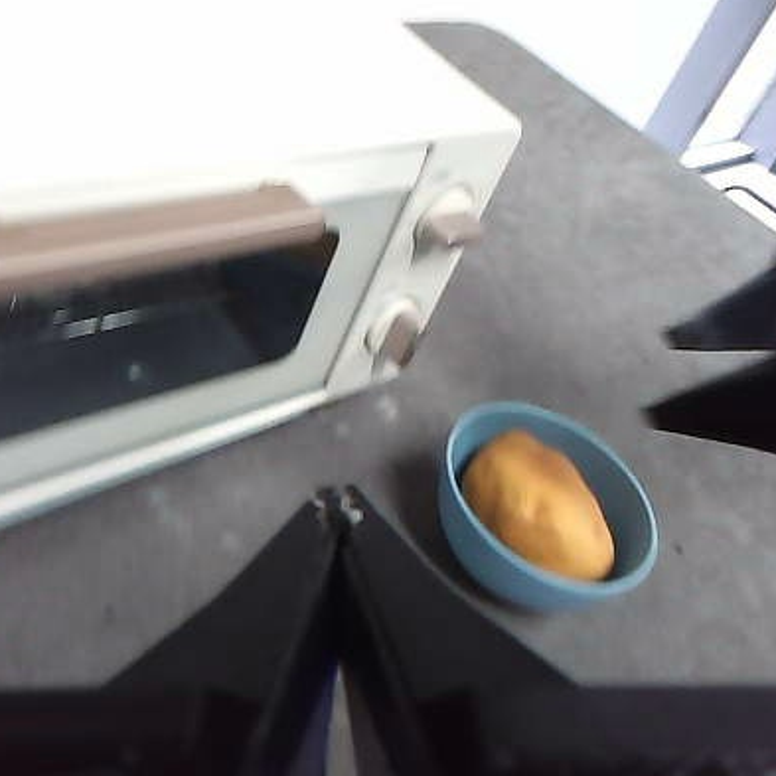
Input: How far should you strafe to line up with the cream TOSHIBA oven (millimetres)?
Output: 91 mm to the left
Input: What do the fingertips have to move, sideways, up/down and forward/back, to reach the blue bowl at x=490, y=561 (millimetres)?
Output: 78 mm to the right, 199 mm down, 285 mm forward
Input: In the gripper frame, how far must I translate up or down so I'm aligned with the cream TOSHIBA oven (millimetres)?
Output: 7 mm up
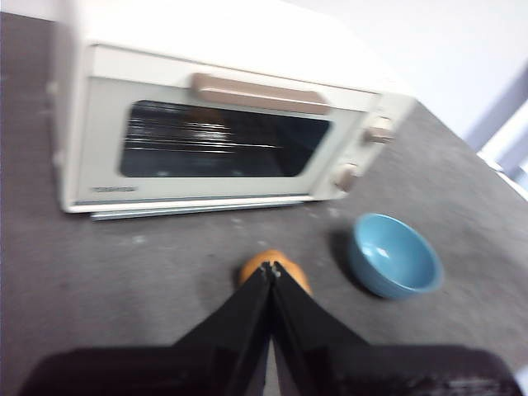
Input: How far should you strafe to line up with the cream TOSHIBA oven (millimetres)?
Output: 66 mm to the left
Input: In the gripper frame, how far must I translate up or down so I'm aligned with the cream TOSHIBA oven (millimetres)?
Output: 30 mm up
